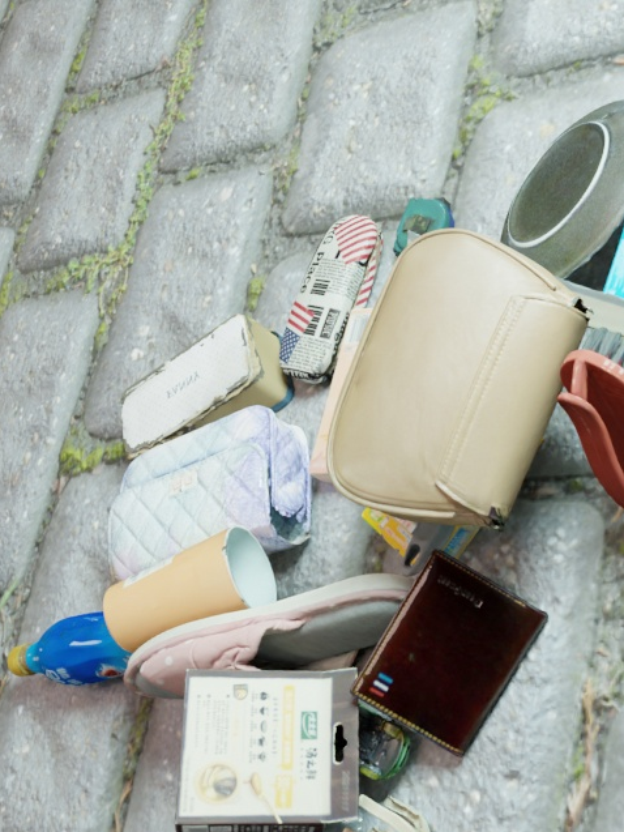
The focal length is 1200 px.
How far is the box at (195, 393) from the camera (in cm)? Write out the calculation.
Endpoints: (120, 411), (280, 359)
True span ≈ 15.8 cm
Apparent span = √((280 − 120)² + (411 − 359)²) = 168 px
Depth = focal length × true span ÷ apparent span = 1200 × 15.8 ÷ 168 = 112.9 cm
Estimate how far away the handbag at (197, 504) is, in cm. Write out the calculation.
Endpoints: (108, 515), (311, 478)
True span ≈ 18.3 cm
Apparent span = √((311 − 108)² + (515 − 478)²) = 206 px
Depth = focal length × true span ÷ apparent span = 1200 × 18.3 ÷ 206 = 106.6 cm
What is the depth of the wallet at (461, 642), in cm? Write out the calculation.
Endpoints: (493, 580), (403, 727)
True span ≈ 12.4 cm
Apparent span = √((493 − 403)² + (727 − 580)²) = 172 px
Depth = focal length × true span ÷ apparent span = 1200 × 12.4 ÷ 172 = 86.5 cm
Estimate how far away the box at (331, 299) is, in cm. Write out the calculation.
Endpoints: (368, 216), (295, 380)
True span ≈ 16.3 cm
Apparent span = √((368 − 295)² + (380 − 216)²) = 180 px
Depth = focal length × true span ÷ apparent span = 1200 × 16.3 ÷ 180 = 108.7 cm
